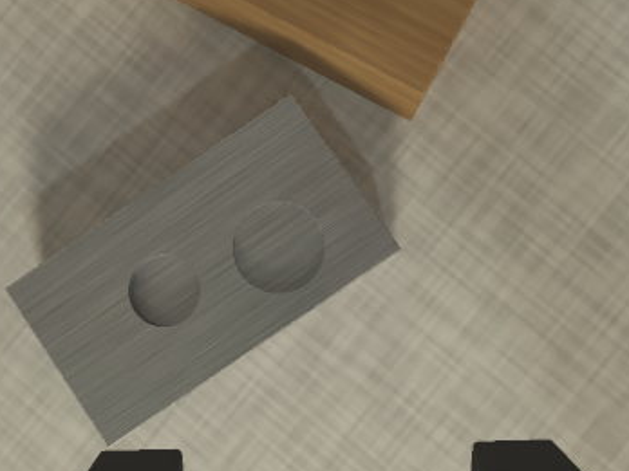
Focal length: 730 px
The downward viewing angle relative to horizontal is 85 deg.
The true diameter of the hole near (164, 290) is 0.02 m.
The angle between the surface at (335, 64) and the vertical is 0 deg.
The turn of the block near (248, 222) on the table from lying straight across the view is 34 deg.
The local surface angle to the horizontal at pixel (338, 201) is 0 deg.
